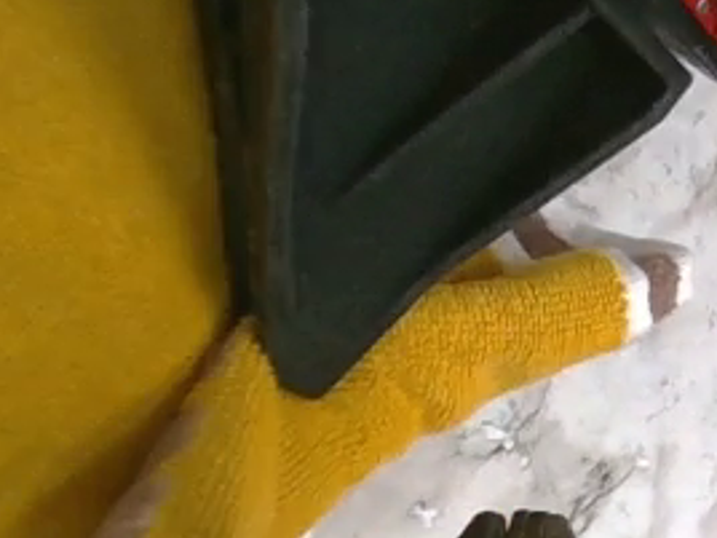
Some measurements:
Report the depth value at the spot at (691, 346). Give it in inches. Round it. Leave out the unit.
11

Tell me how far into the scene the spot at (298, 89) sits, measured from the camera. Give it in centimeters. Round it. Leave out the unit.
16

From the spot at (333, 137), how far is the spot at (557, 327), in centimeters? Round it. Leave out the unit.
6

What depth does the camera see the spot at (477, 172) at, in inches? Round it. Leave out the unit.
7

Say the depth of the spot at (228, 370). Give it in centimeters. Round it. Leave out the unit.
18

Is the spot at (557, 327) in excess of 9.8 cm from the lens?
Yes

